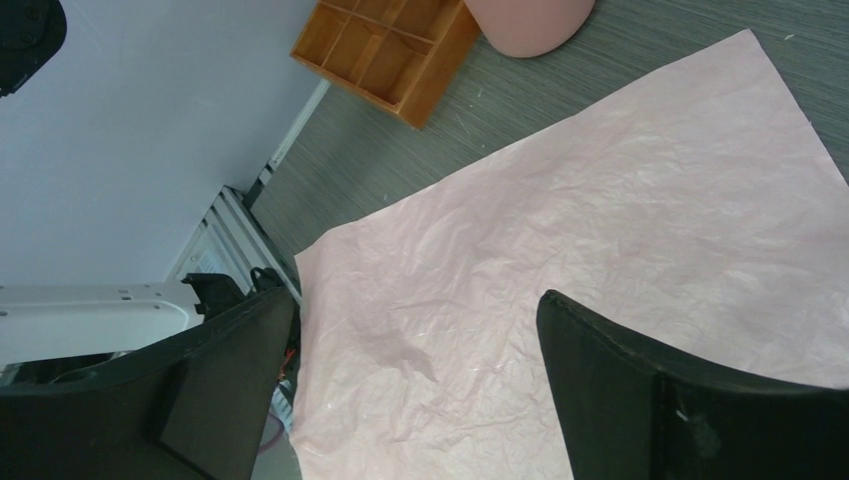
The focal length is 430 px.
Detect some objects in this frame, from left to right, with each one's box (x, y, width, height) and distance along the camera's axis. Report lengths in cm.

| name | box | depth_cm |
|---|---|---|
| pink paper sheet | [291, 31, 558, 449] | 35.0 |
| wooden compartment box | [291, 0, 189, 128] | 55.8 |

